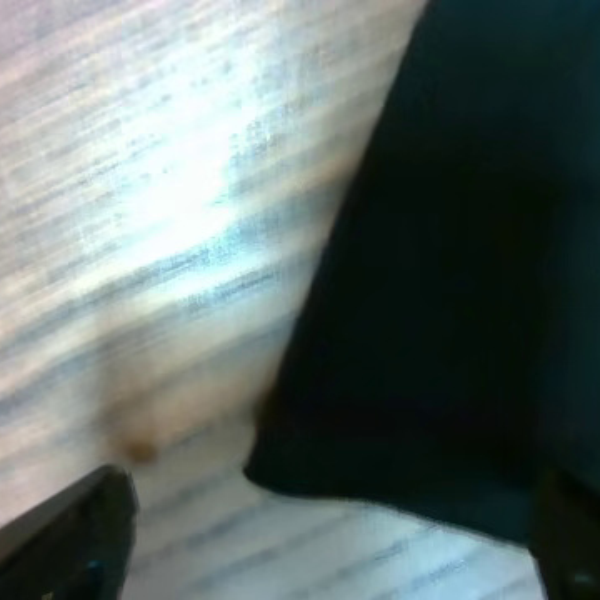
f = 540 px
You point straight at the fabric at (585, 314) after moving 4.8 cm to the right and 2.6 cm up.
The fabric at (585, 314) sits 10.1 cm from the camera.
